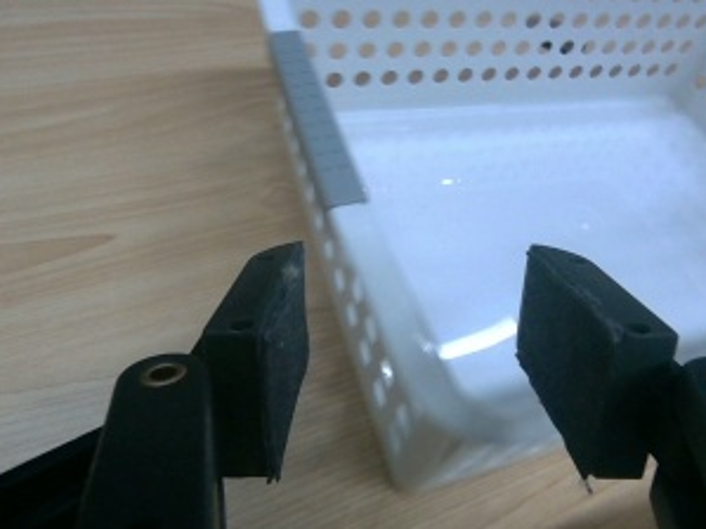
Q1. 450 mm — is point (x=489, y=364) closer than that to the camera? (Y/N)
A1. Y

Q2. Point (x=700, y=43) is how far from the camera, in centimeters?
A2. 30.2 cm

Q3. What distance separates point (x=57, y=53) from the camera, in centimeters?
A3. 27.5 cm

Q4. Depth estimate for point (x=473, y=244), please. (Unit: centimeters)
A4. 23.6 cm

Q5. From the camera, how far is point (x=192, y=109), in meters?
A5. 0.264 m

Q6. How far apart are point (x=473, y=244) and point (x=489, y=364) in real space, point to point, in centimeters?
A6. 6.0 cm

